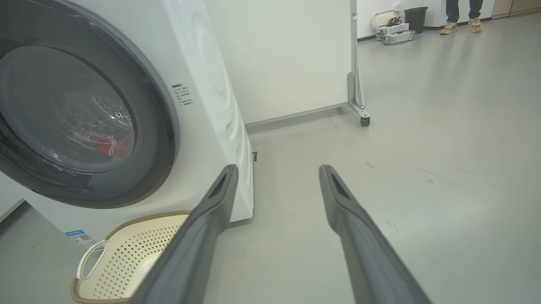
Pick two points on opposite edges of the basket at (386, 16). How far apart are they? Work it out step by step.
True size: about 30.9 cm
Edge pixels: (371, 23), (395, 13)
Size in pixels = sqrt((395 - 371)^2 + (23 - 13)^2) = 26 px
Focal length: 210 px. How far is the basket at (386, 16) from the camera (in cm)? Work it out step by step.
Distance = focal length * true size / size in pixels = 210 * 30.9 / 26 = 249.6 cm
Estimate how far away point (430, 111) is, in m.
1.056
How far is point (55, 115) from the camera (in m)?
0.501
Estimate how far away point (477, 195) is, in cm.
61.5
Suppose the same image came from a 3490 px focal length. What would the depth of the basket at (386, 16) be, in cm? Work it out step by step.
Distance = focal length * true size / size in pixels = 3490 * 30.9 / 26 = 4147.7 cm
